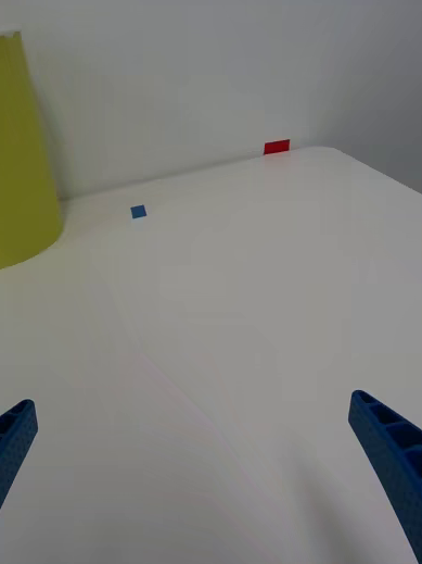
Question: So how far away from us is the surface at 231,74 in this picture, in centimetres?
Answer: 61.4 cm

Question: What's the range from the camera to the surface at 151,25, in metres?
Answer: 0.557 m

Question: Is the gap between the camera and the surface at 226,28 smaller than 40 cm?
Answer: no

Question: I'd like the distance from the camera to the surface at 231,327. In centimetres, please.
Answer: 36.1 cm

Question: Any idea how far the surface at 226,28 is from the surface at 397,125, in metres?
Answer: 0.321 m

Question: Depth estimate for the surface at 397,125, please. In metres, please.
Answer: 0.704 m

